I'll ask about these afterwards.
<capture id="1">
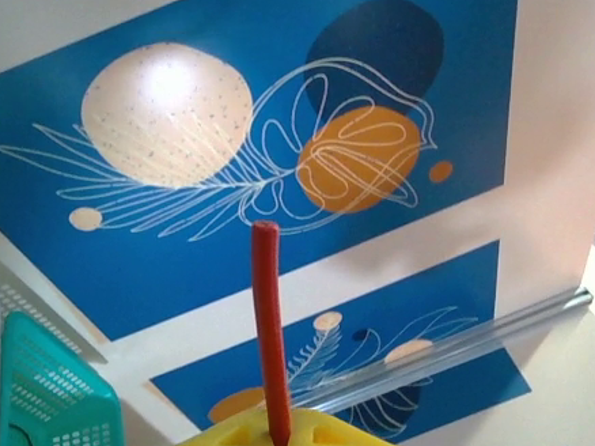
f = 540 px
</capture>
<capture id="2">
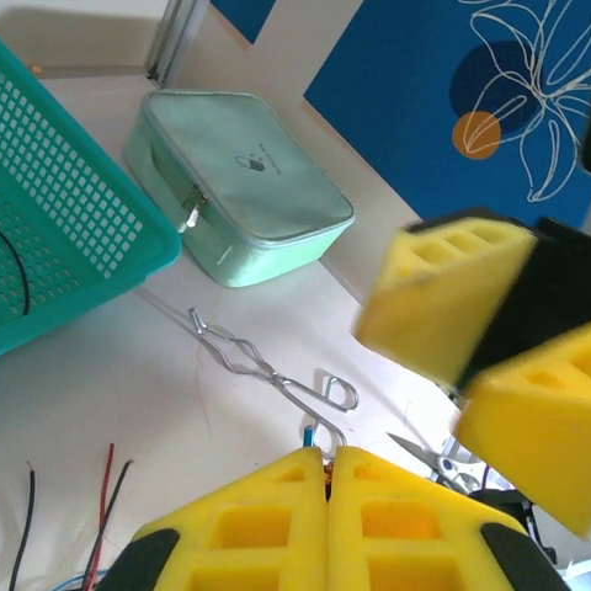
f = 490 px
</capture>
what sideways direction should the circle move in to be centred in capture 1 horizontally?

Right.

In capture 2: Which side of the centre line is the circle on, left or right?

Right.

